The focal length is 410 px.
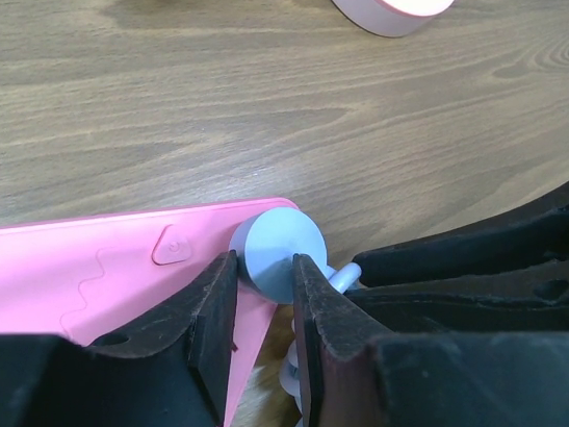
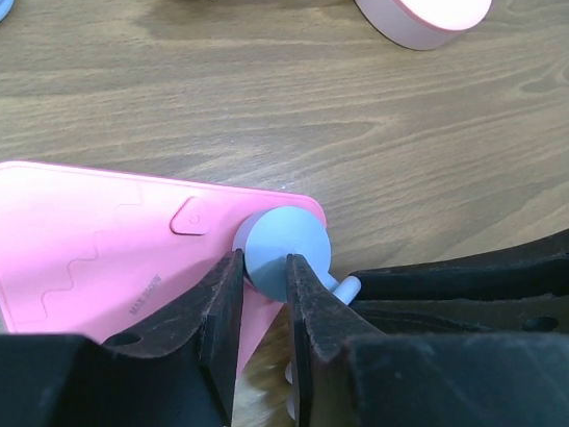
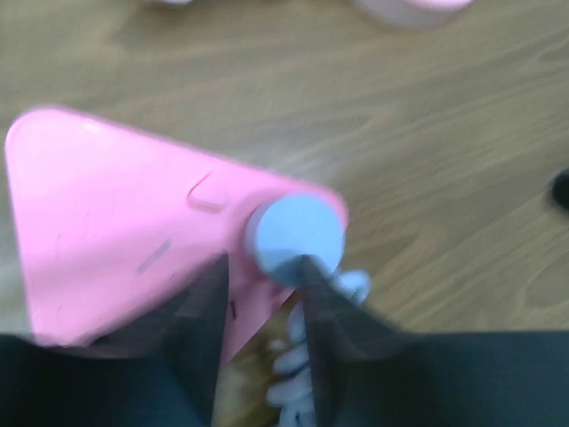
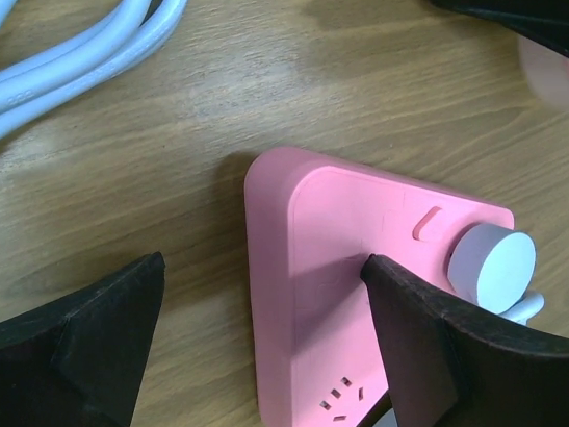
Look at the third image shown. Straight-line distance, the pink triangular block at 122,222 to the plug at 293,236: 60 mm.
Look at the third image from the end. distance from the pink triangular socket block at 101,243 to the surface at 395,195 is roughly 169 mm
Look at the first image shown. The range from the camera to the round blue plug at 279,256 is 147 mm.
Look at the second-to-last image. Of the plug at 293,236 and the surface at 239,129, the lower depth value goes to the plug at 293,236.
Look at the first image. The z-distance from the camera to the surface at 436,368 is 32 mm.
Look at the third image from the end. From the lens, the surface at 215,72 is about 207 mm away.
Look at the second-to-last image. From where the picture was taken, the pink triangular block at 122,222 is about 138 mm away.
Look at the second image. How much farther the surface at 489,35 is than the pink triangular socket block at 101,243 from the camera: 164 mm.
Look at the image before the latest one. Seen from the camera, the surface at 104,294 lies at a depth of 135 mm.
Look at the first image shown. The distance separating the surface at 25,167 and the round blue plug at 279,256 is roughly 117 mm.
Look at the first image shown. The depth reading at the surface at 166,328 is 80 mm.
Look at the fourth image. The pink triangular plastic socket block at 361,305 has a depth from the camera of 153 mm.
